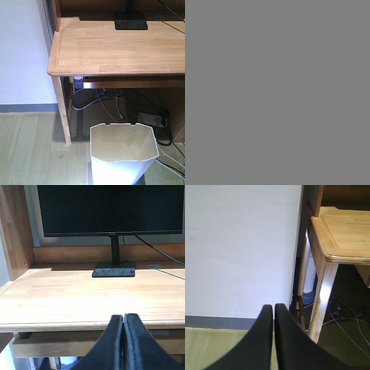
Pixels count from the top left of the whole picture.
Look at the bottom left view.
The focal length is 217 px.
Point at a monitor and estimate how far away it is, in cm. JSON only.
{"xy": [111, 205], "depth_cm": 85.5}
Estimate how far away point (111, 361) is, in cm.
7.2
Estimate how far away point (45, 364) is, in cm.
125.4
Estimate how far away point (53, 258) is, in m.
1.033
